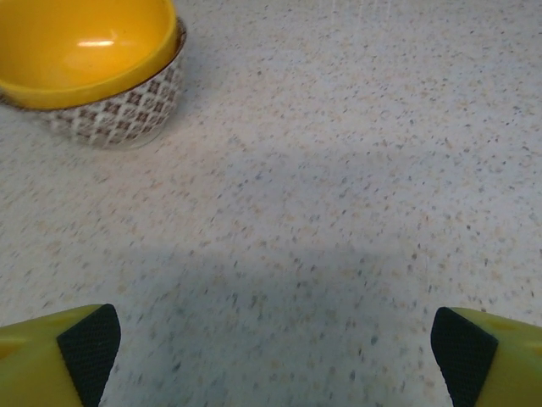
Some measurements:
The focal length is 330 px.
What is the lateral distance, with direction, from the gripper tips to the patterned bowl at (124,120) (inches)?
left 3.4
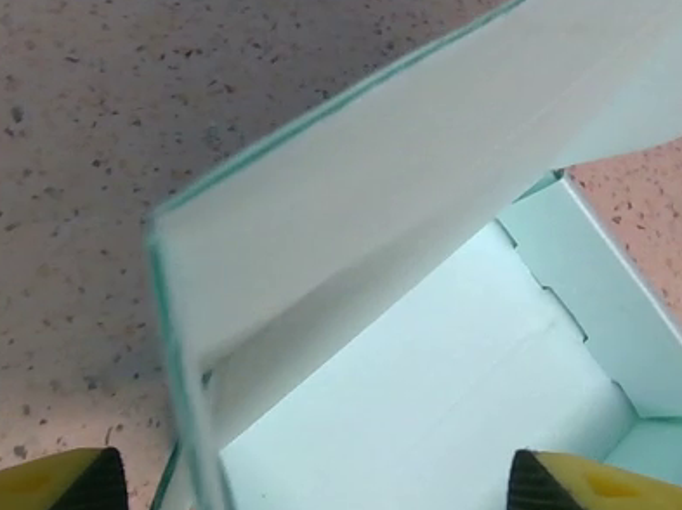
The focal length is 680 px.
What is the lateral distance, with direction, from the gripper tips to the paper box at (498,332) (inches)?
right 2.7
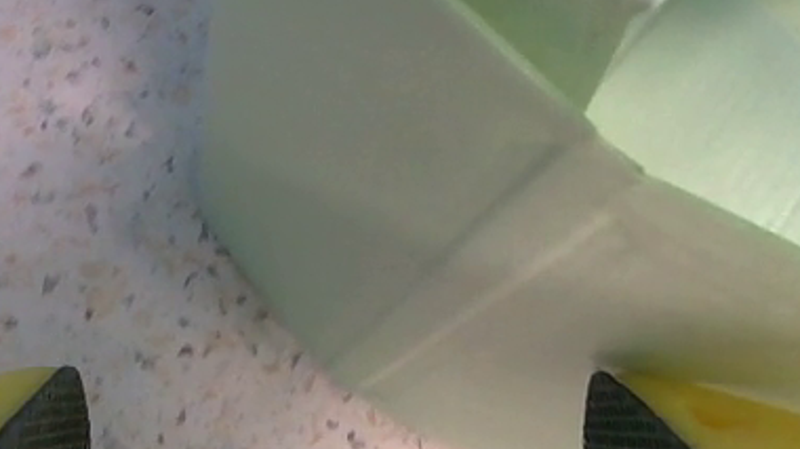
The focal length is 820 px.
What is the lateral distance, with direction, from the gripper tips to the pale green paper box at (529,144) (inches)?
right 0.6
